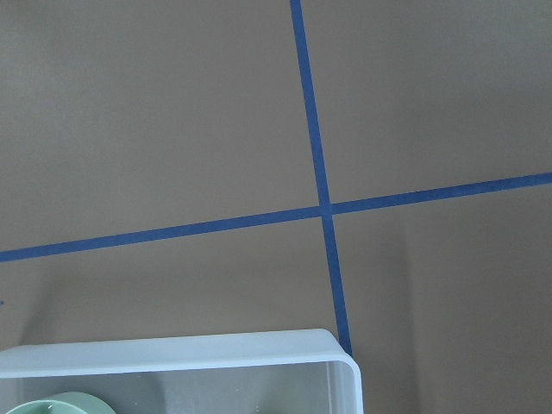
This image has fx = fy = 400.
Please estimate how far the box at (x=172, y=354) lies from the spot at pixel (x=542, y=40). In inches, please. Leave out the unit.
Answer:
16.3
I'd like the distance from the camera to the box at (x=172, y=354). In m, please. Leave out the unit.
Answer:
0.303
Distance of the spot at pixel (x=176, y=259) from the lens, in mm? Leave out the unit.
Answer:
372
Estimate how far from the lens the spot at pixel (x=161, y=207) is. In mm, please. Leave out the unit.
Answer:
375
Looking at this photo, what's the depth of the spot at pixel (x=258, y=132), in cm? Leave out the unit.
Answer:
37.2
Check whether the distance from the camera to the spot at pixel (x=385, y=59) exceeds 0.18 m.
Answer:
Yes.
